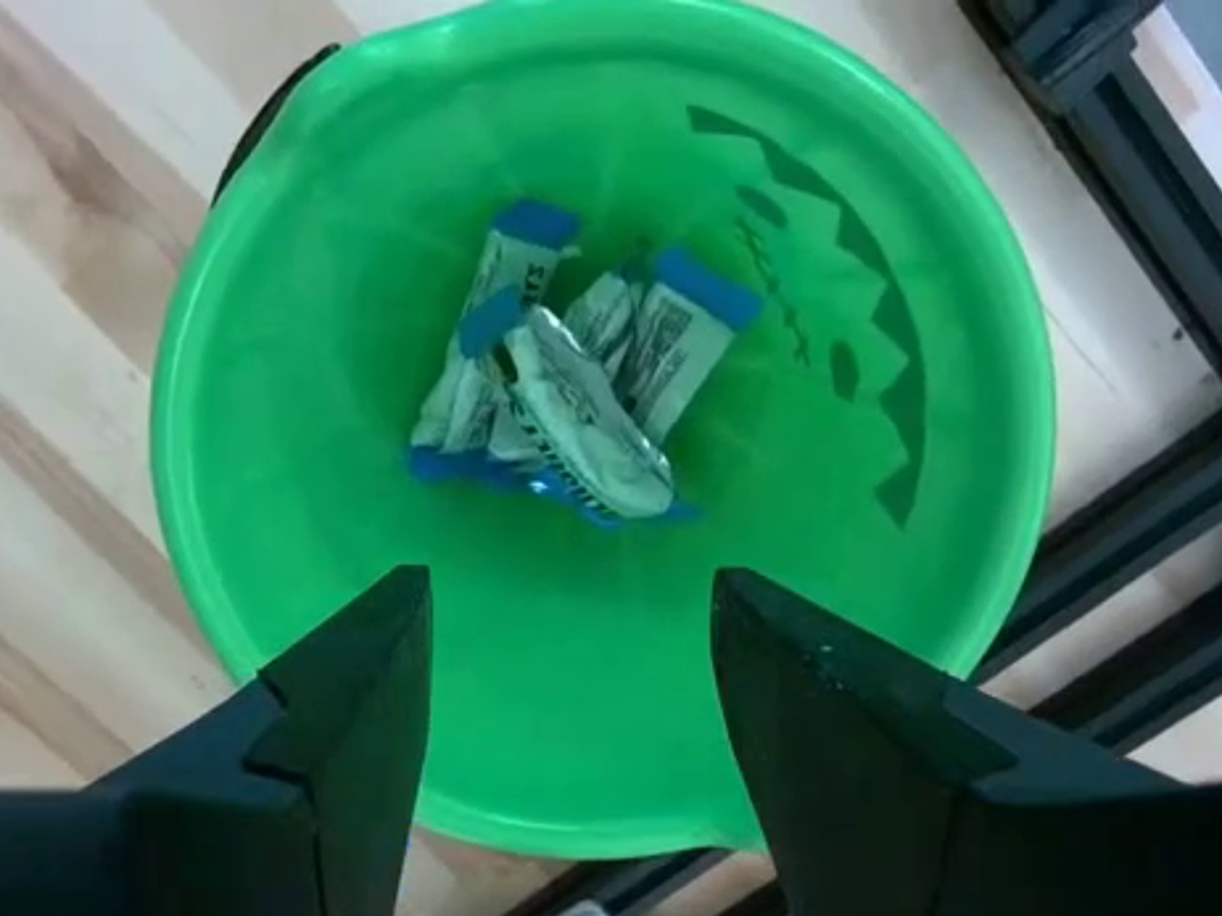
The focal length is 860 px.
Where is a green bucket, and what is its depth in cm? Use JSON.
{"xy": [679, 117], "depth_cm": 17.5}
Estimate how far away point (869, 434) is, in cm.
20.3
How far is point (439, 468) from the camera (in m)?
0.28
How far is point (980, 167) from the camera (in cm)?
26.5
